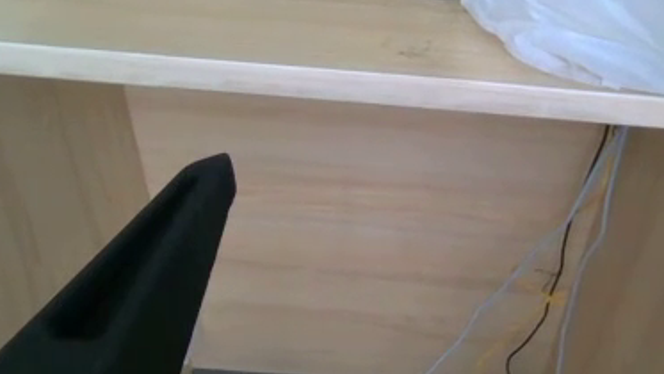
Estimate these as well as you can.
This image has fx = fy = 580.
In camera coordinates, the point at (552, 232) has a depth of 97.2 centimetres.
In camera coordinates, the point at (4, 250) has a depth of 75.1 centimetres.
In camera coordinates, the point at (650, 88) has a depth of 30.5 centimetres.
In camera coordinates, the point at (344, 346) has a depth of 126.3 centimetres.
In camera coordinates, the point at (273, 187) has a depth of 102.7 centimetres.
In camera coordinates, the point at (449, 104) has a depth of 32.5 centimetres.
